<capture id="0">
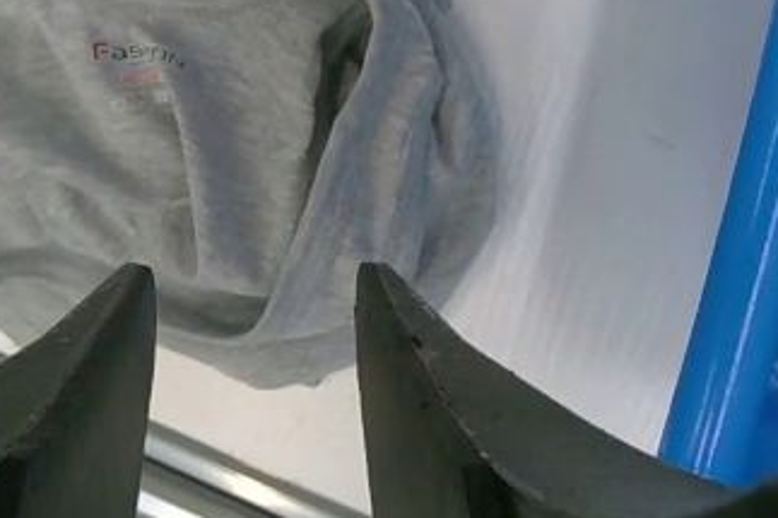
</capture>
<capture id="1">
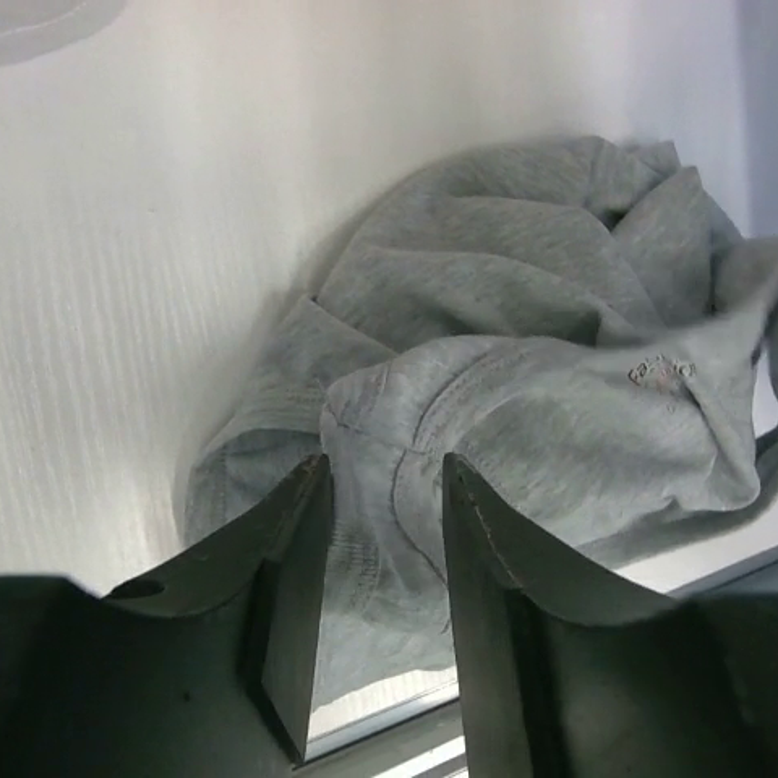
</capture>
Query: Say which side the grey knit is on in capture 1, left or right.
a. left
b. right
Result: b.
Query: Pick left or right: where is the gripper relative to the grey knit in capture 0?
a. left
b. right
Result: b.
